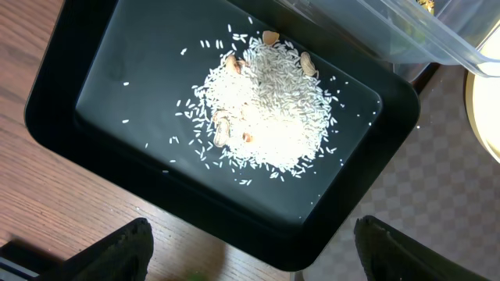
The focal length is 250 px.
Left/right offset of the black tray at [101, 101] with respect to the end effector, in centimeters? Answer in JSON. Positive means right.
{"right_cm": -14.0}

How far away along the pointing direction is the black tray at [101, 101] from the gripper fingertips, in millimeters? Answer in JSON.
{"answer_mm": 155}

